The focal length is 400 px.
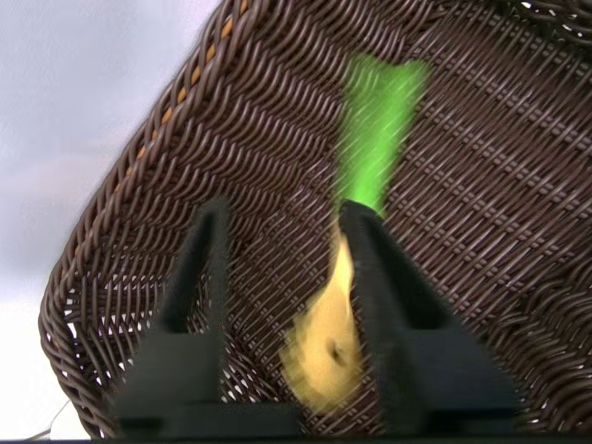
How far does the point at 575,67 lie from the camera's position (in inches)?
7.41

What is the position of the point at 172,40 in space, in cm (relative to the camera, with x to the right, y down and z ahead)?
(-4.7, -7.0, 14.8)

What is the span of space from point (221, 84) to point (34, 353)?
21.5cm

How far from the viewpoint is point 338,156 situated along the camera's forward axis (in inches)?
9.09

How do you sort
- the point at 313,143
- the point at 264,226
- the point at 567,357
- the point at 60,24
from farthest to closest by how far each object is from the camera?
the point at 264,226
the point at 313,143
the point at 567,357
the point at 60,24

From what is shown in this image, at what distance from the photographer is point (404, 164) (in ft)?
0.715

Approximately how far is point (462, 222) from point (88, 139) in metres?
0.176

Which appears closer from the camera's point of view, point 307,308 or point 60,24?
point 60,24

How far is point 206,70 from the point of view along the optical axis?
15.3 cm

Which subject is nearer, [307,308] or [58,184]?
[58,184]

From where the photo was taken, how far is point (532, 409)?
14.7 cm

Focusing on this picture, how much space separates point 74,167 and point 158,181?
0.116ft

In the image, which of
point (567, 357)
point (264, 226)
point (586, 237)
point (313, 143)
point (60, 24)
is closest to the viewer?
point (60, 24)

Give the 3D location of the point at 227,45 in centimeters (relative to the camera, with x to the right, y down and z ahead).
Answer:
(-2.6, -6.8, 15.1)

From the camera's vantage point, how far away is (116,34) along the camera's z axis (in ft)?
0.431

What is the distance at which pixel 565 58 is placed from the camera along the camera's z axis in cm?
18.9

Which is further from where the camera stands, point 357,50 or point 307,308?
point 307,308

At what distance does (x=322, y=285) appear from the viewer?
23.2cm

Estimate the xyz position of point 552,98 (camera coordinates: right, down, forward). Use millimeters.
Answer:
(116, -56, 192)

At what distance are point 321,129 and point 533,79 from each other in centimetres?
10.1

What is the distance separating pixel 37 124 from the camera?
134 mm

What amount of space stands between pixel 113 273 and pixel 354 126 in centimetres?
15.3
